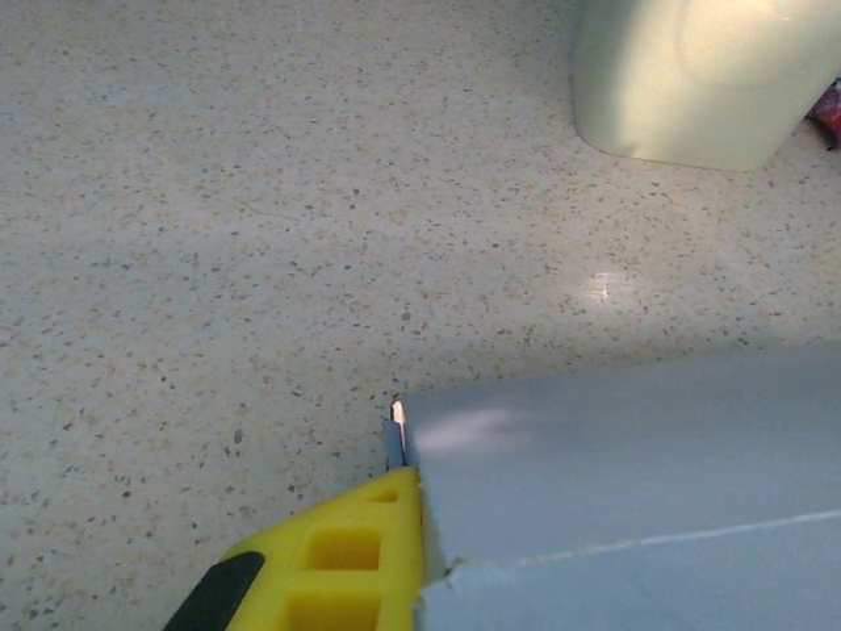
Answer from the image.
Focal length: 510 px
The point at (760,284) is 0.0 cm above the counter.
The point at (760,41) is 7.6 cm above the counter.
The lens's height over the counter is 18.9 cm.
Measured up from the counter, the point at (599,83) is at 3.5 cm.
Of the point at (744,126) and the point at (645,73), the point at (744,126) is lower.
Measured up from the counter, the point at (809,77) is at 6.1 cm.
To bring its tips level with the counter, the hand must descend 9.3 cm.
